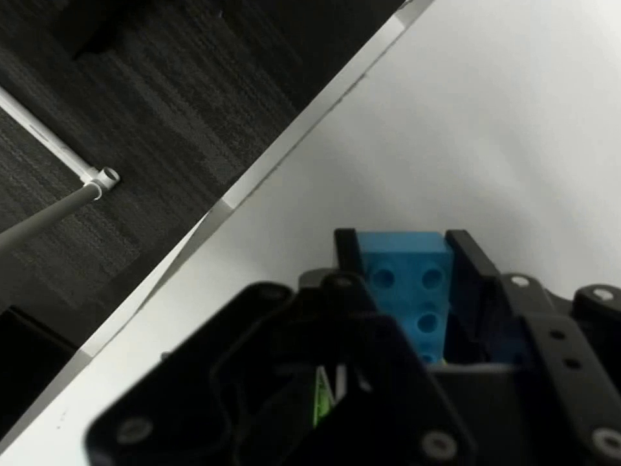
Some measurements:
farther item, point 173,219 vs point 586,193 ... Point 173,219.
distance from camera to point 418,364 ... 0.087 meters.
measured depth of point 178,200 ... 1.090 meters.
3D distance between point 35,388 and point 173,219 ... 0.488 meters.
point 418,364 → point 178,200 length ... 1.058 meters.
